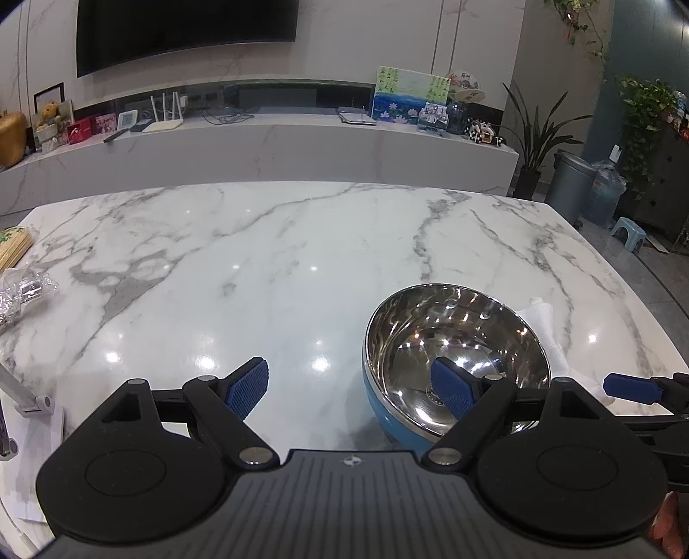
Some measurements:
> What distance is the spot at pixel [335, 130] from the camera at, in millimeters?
I'd estimate 1265 mm.
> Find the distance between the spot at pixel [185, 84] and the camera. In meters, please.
Close to 1.198 m.
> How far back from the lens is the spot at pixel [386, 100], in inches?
That's 54.6 in.
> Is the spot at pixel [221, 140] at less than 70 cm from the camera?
no
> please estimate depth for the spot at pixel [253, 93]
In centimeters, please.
The spot at pixel [253, 93] sits about 135.1 cm away.
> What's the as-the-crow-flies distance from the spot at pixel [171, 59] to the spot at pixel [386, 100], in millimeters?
roughly 1104 mm
